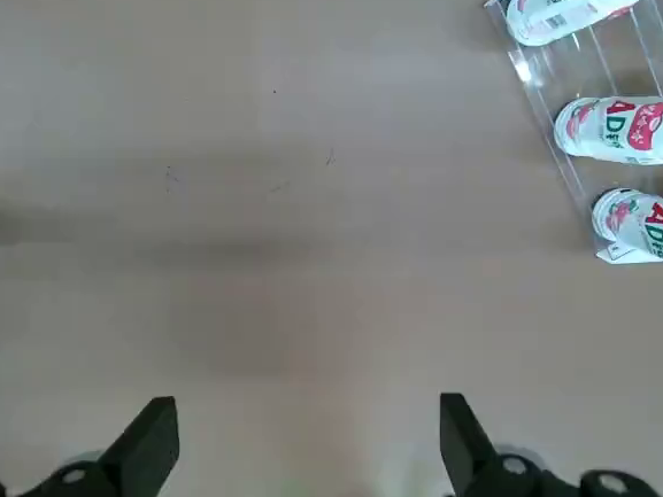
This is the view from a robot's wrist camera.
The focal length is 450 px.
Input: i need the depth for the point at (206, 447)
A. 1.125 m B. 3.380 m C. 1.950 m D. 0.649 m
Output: D.
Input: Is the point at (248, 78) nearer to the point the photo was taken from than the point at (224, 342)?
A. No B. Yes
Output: B.
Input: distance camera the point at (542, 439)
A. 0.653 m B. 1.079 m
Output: A.
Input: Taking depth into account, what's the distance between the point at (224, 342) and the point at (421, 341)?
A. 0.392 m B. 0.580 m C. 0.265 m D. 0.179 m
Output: C.
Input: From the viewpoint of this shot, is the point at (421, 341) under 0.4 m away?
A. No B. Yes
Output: A.
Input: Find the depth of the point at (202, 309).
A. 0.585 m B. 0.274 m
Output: A.
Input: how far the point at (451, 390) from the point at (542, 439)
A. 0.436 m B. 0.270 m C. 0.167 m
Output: C.
